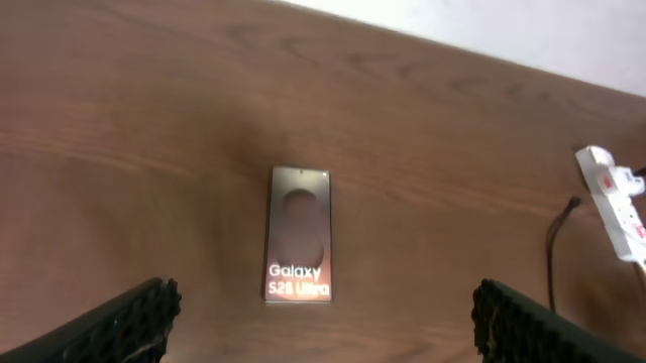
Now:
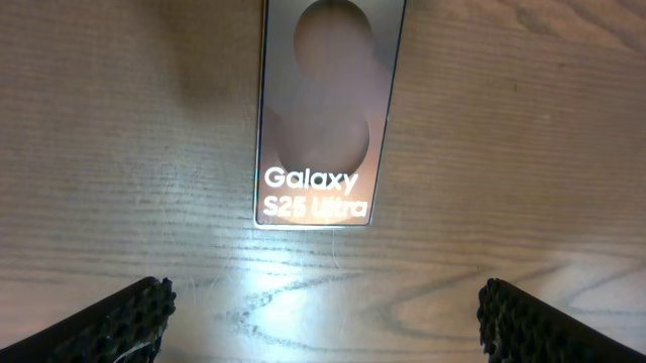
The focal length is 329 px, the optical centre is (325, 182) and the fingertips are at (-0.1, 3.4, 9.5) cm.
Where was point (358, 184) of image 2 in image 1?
[321, 274]
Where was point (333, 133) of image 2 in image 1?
[304, 247]
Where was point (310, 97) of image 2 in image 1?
[291, 229]
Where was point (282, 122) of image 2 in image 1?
[277, 240]
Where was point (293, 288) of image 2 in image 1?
[289, 360]
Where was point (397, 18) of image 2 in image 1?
[327, 195]
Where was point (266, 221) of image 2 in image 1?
[270, 298]
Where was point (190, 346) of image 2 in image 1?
out of view
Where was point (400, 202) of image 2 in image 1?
[349, 290]
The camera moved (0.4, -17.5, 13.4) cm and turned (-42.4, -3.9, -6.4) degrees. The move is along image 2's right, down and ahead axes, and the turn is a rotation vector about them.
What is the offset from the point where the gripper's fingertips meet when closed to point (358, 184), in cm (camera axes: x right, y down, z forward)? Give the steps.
Match in image 1: (321, 274)
Lens distortion: small
Corrected for the turn = (321, 274) rotated by (42.4, 3.9, 6.4) degrees = (349, 17)
Parallax in y = 17 - 184 = -167 px
Pixels from centre = 17 - 182 = -165 px
Depth = (focal length * move down - pixels from centre * move ahead) / parallax = (329 * (-17.5) - (-165) * 13.4) / (-167) = (-5757.5 - (-2211)) / (-167) = -3546.5 / (-167) = 21.2 cm
Right of the camera = (x - centre x) * depth / focal length = (358 - 325) * 21.2 / 329 = 2.1 cm
Down from the camera = (y - centre y) * depth / focal length = (184 - 182) * 21.2 / 329 = 0.1 cm
Offset = (right, down, depth) - fingertips = (2.1, 0.1, 21.2) - (-0.1, 3.4, 9.5) = (2.2, -3.3, 11.7) cm
Between the fingers? no
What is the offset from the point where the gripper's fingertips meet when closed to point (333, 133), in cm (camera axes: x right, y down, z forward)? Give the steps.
Match in image 1: (304, 247)
Lens distortion: small
Corrected for the turn = (304, 247) rotated by (42.4, 3.9, 6.4) degrees = (334, -19)
Parallax in y = -19 - 133 = -152 px
Pixels from centre = -19 - 182 = -201 px
Depth = (focal length * move down - pixels from centre * move ahead) / parallax = (329 * (-17.5) - (-201) * 13.4) / (-152) = (-5757.5 - (-2693.4)) / (-152) = -3064.1 / (-152) = 20.2 cm
Right of the camera = (x - centre x) * depth / focal length = (333 - 325) * 20.2 / 329 = 0.5 cm
Down from the camera = (y - centre y) * depth / focal length = (133 - 182) * 20.2 / 329 = -3.0 cm
Offset = (right, down, depth) - fingertips = (0.5, -3.0, 20.2) - (-0.1, 3.4, 9.5) = (0.6, -6.4, 10.7) cm
Between the fingers? no
